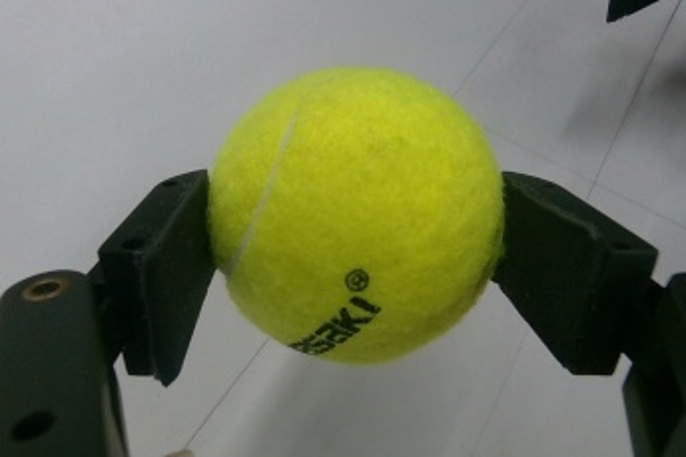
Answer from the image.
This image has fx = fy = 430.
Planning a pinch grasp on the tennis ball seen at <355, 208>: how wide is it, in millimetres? Somewhere near 65 millimetres.
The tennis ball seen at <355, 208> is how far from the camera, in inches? 3.2 inches, roughly.
